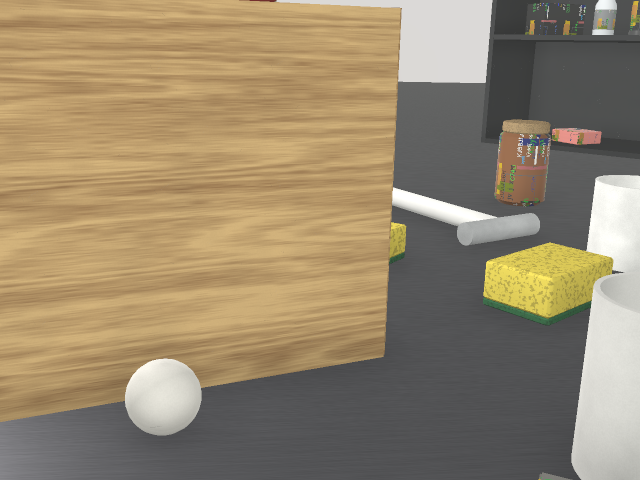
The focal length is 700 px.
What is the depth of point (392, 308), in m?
0.606
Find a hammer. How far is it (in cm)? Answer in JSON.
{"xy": [458, 215], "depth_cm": 87.6}
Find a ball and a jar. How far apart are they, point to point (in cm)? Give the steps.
Ball: at (163, 397), depth ≈ 38.0 cm
Jar: at (522, 162), depth ≈ 100.2 cm
Gap across the image ≈ 42.4 cm
Depth gap = 100.2 - 38.0 = 62.2 cm
Distance = √(gap across the image² + depth gap²) = √(42.4² + 62.2²) = 75.3 cm
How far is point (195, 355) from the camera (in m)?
0.450
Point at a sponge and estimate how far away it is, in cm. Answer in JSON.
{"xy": [544, 282], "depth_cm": 56.9}
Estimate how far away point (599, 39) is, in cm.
152.2
